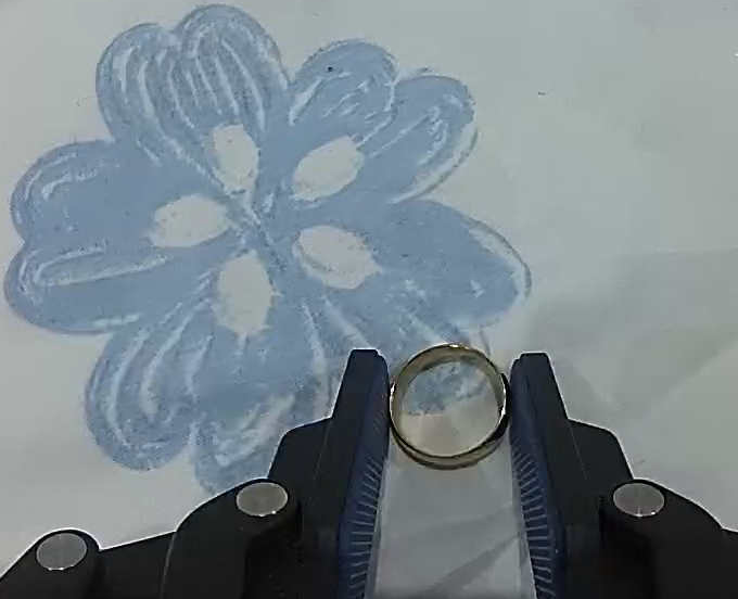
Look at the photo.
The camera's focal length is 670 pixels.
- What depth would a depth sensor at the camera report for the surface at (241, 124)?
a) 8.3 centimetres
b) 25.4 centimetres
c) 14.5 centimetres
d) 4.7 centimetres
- c
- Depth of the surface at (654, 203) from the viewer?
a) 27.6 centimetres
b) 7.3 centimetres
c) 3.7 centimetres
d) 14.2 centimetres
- d
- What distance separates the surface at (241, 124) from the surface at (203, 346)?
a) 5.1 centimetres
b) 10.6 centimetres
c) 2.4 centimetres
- a
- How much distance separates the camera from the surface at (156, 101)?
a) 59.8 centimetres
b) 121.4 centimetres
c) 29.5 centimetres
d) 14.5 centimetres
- d
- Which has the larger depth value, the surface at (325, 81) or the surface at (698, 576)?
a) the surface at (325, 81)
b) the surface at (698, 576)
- a
